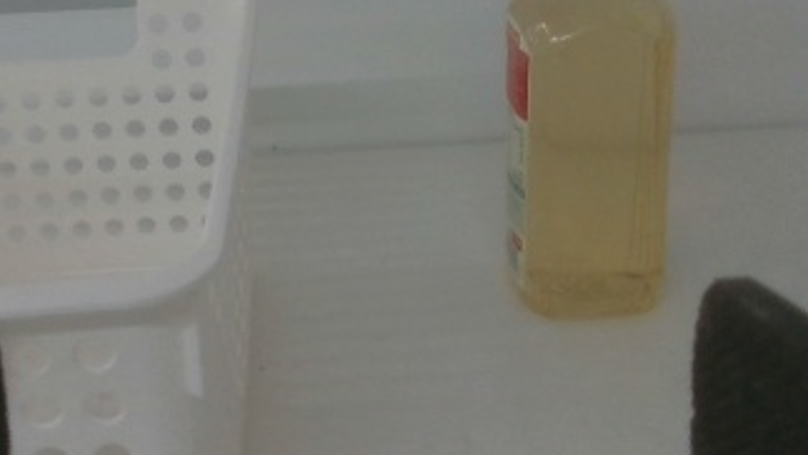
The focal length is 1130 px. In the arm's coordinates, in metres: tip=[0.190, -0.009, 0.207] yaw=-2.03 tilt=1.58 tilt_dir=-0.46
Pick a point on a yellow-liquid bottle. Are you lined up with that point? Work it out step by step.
Yellow-liquid bottle: pixel (589, 11)
Where the gripper would land if lowered vertically: below the image
Gap right in the image ≈ 0.098 m
Gap up in the image ≈ 0.304 m
Image right, in the arm's axes = (cos(yaw), sin(yaw)) = (cos(-2.03), sin(-2.03)) = (-0.443, -0.896)
Image up, in the arm's axes = (-sin(yaw), cos(yaw)) = (0.896, -0.443)
Move = gap right * image right + gap up * image up = 0.098 * (-0.443, -0.896) + 0.304 * (0.896, -0.443) = (0.229, -0.222) m
New position = tip + move = (0.190, -0.009) + (0.229, -0.222) = (0.419, -0.231) m
Distance to move = sqrt(0.229^2 + (-0.222)^2) = 0.319 m
Lined up (within 0.02 m)? 0.319 >= 0.02, so no
